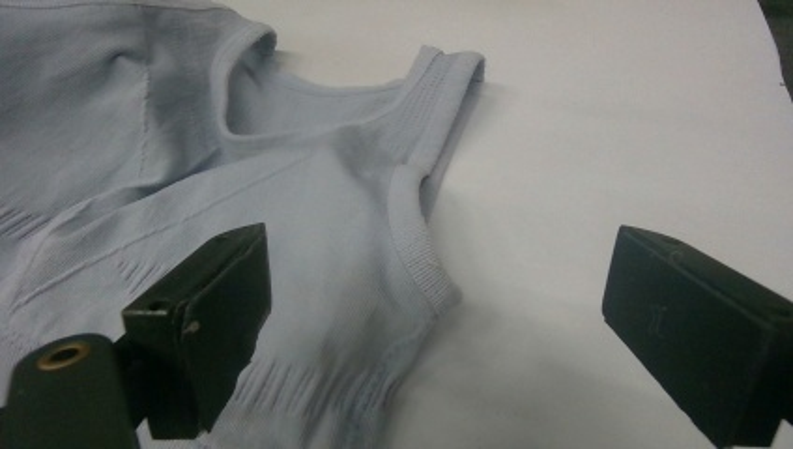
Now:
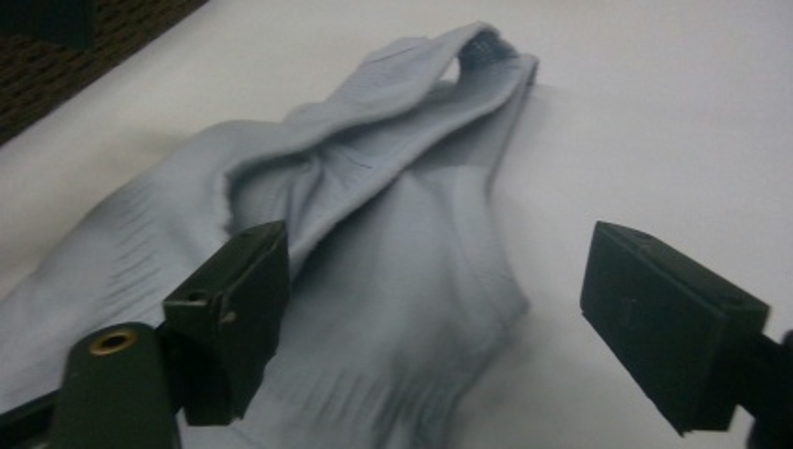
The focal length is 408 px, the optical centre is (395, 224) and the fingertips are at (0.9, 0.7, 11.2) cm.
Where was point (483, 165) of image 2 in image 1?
[423, 164]
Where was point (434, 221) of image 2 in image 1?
[369, 216]
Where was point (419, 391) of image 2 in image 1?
[352, 379]
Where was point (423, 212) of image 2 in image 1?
[357, 207]
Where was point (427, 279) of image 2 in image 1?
[357, 270]
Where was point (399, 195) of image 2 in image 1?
[335, 188]
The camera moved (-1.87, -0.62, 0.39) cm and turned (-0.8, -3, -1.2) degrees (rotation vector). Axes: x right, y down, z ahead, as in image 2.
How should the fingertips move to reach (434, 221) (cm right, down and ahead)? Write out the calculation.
In image 1: (369, 216)
Lens distortion: small
Without the rotation = (369, 216) rotated by (0.8, 3, 1.2) degrees = (391, 210)
Disparity in x = 391 - 434 = -43 px
Pixels from centre = 391 - 395 = -4 px
Depth = (focal length · move right - pixels from centre · move ahead) / disparity = (408 · (-1.87) - (-4) · 0.39) / (-43) = (-762.96 - (-1.56)) / (-43) = -761.4 / (-43) = 17.7 cm
Right of the camera = (x - centre x) · depth / focal length = (434 - 395) · 17.7 / 408 = 1.7 cm
Down from the camera = (y - centre y) · depth / focal length = (221 - 224) · 17.7 / 408 = -0.1 cm
From the fingertips = (right, down, depth) - fingertips = (1.7, -0.1, 17.7) - (0.9, 0.7, 11.2) = (0.8, -0.8, 6.5) cm
Would closing now pinch that exact spot? no
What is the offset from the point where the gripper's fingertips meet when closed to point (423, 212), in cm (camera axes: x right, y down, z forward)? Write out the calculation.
In image 1: (357, 207)
Lens distortion: small
Without the rotation = (357, 207) rotated by (0.8, 3, 1.2) degrees = (379, 201)
Disparity in x = 379 - 423 = -44 px
Pixels from centre = 379 - 395 = -16 px
Depth = (focal length · move right - pixels from centre · move ahead) / disparity = (408 · (-1.87) - (-16) · 0.39) / (-44) = (-762.96 - (-6.24)) / (-44) = -756.72 / (-44) = 17.2 cm
Right of the camera = (x - centre x) · depth / focal length = (423 - 395) · 17.2 / 408 = 1.2 cm
Down from the camera = (y - centre y) · depth / focal length = (212 - 224) · 17.2 / 408 = -0.5 cm
From the fingertips = (right, down, depth) - fingertips = (1.2, -0.5, 17.2) - (0.9, 0.7, 11.2) = (0.3, -1.2, 6.0) cm
Would closing now pinch that exact spot? no
